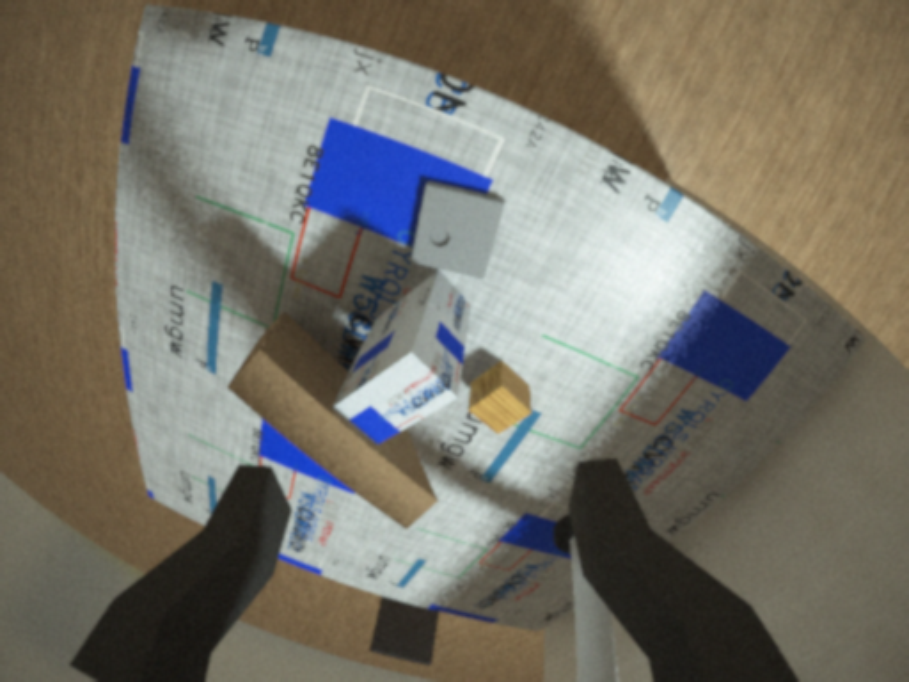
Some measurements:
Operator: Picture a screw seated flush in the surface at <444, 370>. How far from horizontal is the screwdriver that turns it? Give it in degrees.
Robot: 1
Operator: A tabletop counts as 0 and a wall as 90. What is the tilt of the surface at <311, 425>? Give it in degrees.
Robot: 28
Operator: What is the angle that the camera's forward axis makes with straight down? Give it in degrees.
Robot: 33
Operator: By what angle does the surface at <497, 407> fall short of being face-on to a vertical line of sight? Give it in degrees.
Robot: 0
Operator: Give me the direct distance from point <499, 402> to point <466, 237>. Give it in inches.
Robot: 5.8
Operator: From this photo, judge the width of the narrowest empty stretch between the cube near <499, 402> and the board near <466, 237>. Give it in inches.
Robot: 3.5
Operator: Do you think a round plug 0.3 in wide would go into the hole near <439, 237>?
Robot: yes
